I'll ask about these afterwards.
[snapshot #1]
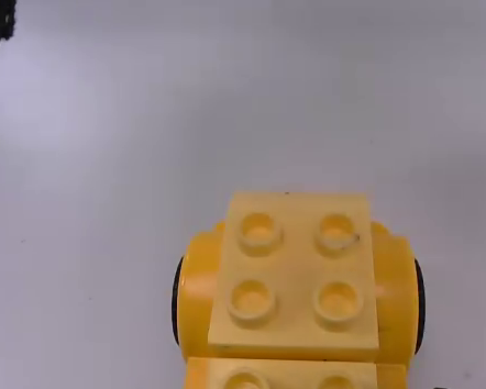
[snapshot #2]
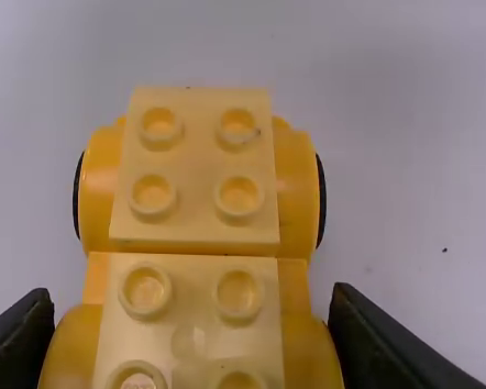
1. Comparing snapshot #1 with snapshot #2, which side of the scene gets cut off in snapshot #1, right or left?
right
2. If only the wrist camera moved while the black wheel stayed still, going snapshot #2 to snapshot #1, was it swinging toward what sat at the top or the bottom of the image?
the top
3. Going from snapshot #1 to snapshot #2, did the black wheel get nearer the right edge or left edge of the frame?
left edge
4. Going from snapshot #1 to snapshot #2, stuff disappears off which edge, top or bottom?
top
